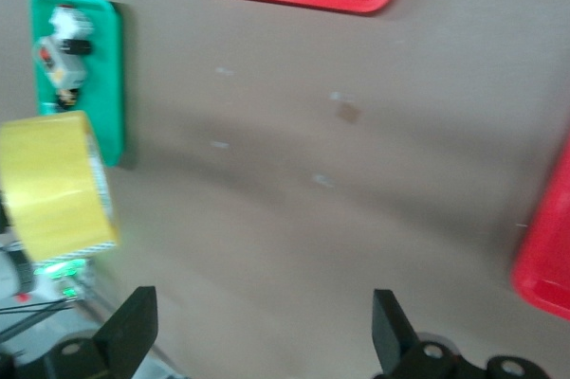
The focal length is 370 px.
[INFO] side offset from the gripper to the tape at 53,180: left by 17 centimeters
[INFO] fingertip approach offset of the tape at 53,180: 13 centimeters
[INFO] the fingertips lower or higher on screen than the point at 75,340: higher
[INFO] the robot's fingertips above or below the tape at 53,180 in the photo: below
